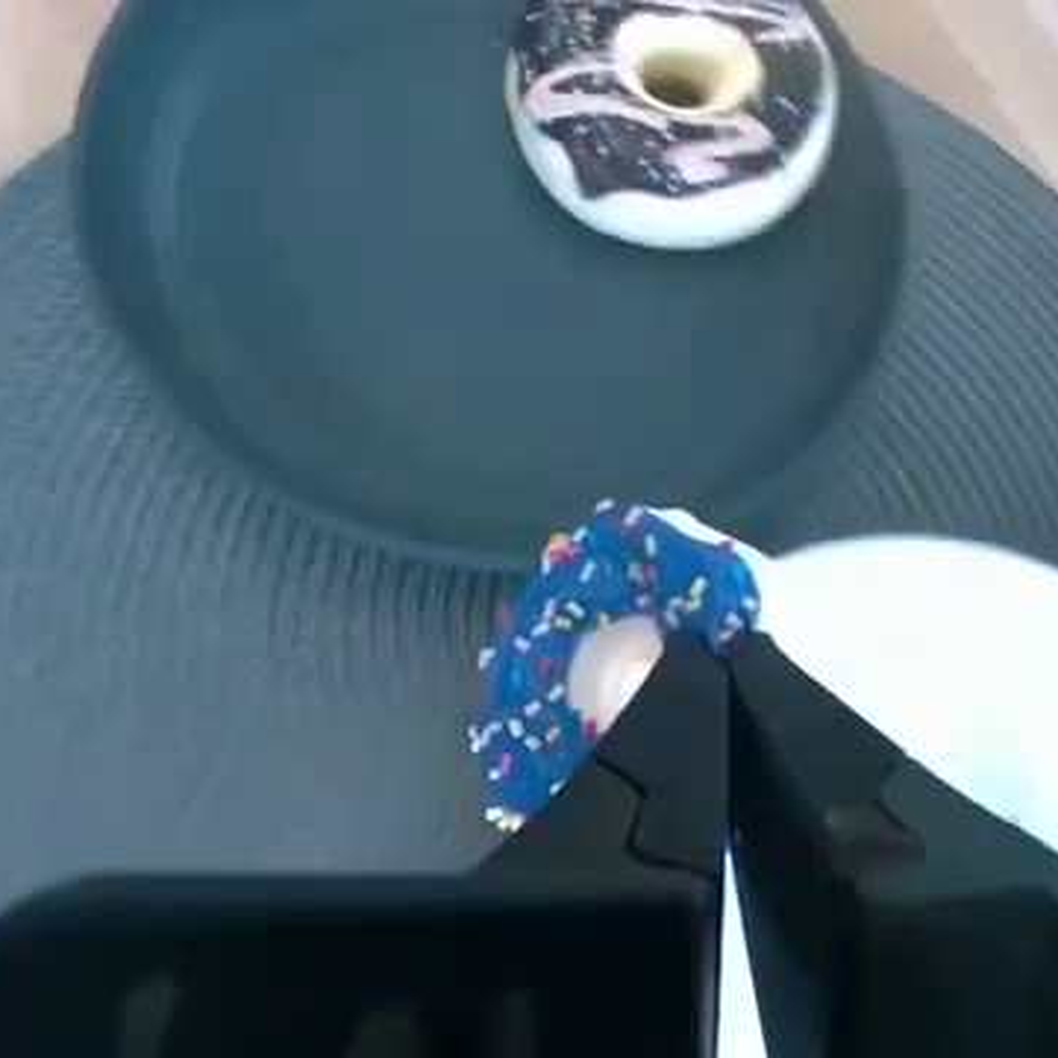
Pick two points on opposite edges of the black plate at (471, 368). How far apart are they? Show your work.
True span ≈ 18.4 cm
Edges: (101, 283), (891, 283)
Apparent span = 891 − 101 = 790 px
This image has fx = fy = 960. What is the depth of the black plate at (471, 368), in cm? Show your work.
Distance = focal length × true span ÷ apparent span = 960 × 18.4 ÷ 790 = 22.4 cm
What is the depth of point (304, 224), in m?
0.234
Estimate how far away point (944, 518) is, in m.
0.253
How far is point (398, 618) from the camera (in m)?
0.221
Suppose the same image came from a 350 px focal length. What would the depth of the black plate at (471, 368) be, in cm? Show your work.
Distance = focal length × true span ÷ apparent span = 350 × 18.4 ÷ 790 = 8.2 cm
